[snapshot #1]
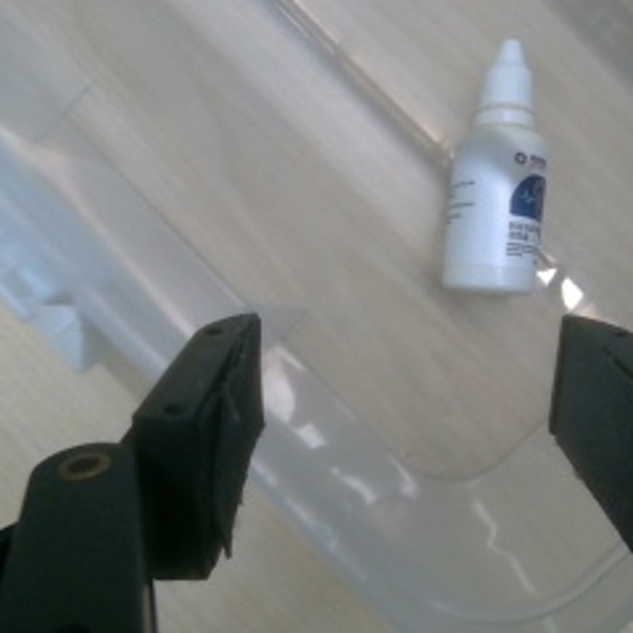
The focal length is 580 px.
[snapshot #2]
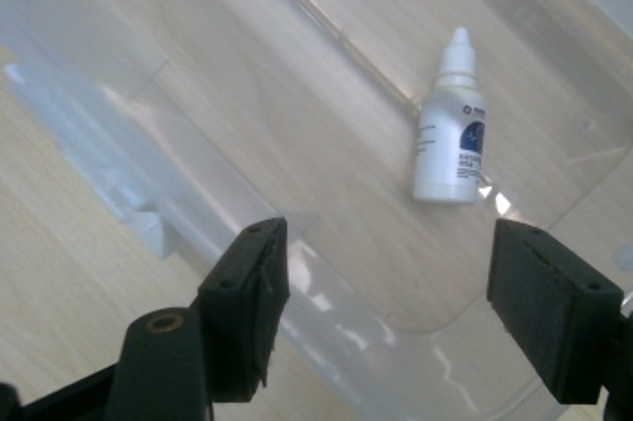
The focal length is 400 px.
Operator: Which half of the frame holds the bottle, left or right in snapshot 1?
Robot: right
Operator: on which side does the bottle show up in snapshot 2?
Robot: right
